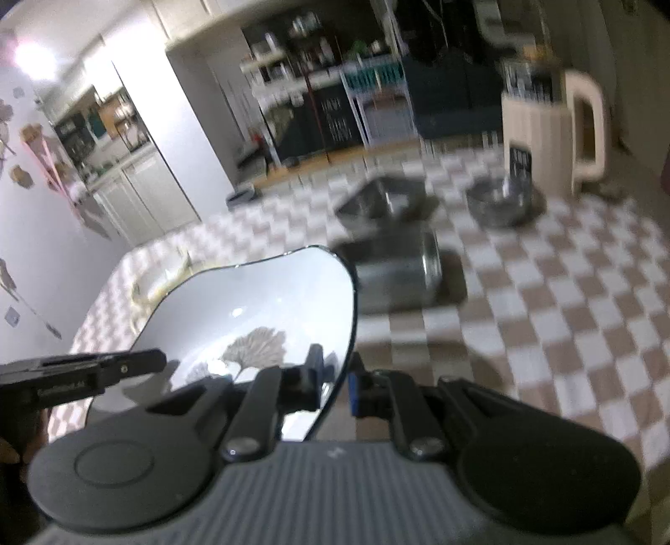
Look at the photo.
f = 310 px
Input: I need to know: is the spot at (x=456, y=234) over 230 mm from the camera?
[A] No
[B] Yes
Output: B
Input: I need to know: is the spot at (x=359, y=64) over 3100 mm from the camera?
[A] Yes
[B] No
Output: B
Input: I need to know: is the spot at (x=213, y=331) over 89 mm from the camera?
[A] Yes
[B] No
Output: A
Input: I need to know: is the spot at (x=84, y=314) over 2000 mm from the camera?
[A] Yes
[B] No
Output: B
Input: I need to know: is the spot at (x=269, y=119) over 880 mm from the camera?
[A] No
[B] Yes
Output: B
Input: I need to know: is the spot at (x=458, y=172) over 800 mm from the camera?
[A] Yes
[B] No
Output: B
